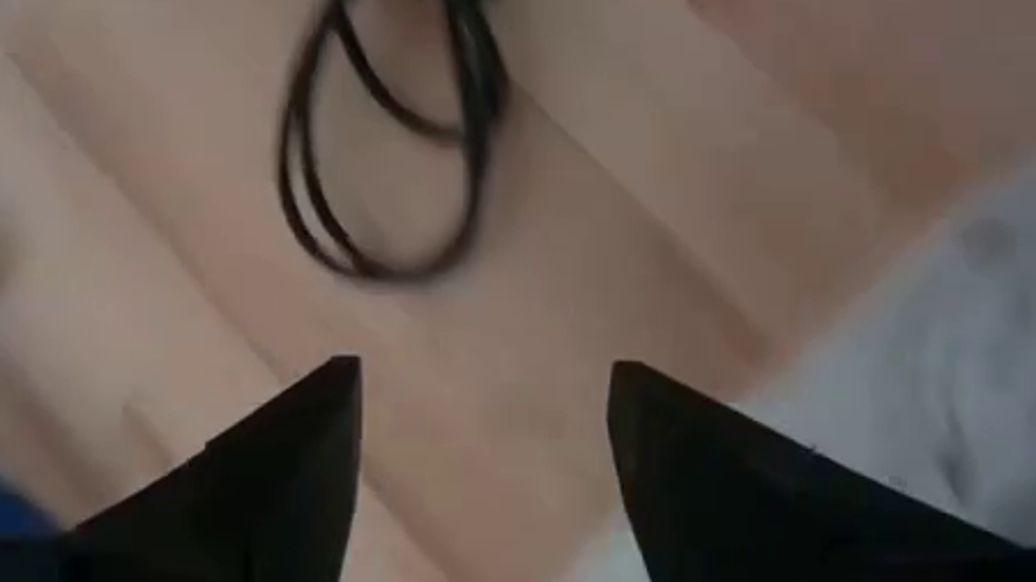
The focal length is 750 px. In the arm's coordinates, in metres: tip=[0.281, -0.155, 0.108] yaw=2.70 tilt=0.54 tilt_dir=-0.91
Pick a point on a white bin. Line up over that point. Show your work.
White bin: pixel (1002, 360)
Going straight down, the gripper lands at: (664, 298)
Gap right in the picture ≈ 0.080 m
Gap up in the picture ≈ -0.010 m
Picture right, in the arm's axes = (cos(yaw), sin(yaw)) = (cos(2.70), sin(2.70)) = (-0.904, 0.427)
Picture up, in the arm's axes = (-sin(yaw), cos(yaw)) = (-0.427, -0.904)
Move = gap right × picture right + gap up × picture up = 0.080 × (-0.904, 0.427) + (-0.010) × (-0.427, -0.904) = (-0.068, 0.043) m
New position = tip + move = (0.281, -0.155) + (-0.068, 0.043) = (0.213, -0.112) m
Distance to move = √((-0.068)² + 0.043²) = 0.080 m
Already lined up (within 0.02 m)? 0.080 ≥ 0.02, so no
